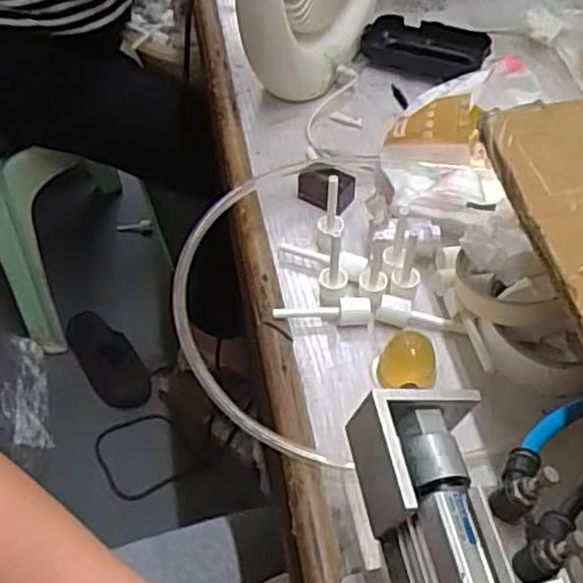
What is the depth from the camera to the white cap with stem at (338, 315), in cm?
47.8
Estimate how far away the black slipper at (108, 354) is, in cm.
127.9
